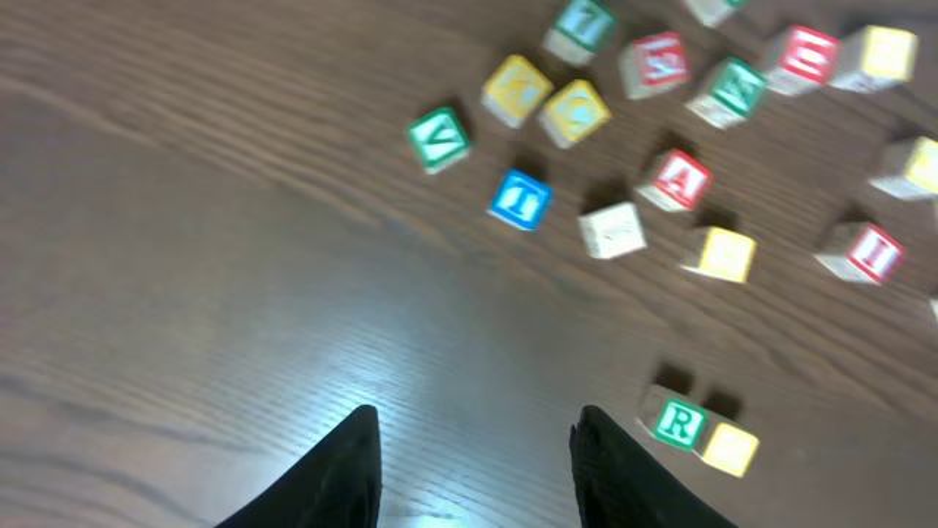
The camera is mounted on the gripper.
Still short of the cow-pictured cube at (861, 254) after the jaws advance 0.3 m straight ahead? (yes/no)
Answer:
no
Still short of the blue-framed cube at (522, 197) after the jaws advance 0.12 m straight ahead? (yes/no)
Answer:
yes
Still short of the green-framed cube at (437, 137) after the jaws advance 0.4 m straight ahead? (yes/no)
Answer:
no
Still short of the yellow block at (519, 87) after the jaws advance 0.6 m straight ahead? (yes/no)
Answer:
no
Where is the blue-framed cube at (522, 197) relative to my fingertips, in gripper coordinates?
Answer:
right 0.032 m, then down 0.023 m, then forward 0.222 m
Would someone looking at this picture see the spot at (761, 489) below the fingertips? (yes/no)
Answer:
yes
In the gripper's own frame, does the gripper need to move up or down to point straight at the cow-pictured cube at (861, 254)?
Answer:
down
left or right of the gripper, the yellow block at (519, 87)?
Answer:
right
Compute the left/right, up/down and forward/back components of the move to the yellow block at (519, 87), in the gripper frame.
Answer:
right 0.030 m, then up 0.041 m, then forward 0.249 m
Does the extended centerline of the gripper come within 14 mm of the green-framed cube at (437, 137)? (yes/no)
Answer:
no
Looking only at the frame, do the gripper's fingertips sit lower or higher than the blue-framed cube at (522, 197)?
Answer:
lower
